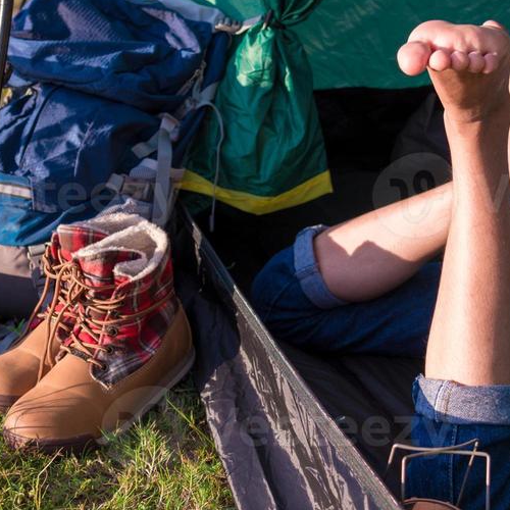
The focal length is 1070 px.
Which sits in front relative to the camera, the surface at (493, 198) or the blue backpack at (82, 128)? The surface at (493, 198).
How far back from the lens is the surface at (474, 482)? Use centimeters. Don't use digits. Ninety-six centimetres.
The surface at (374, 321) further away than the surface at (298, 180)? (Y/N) N.
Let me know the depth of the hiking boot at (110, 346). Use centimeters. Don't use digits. One hundred twenty-five centimetres.
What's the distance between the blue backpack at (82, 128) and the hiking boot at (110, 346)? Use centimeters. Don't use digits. Thirty-one centimetres.
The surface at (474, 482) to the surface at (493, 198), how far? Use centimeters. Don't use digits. Twenty-six centimetres.
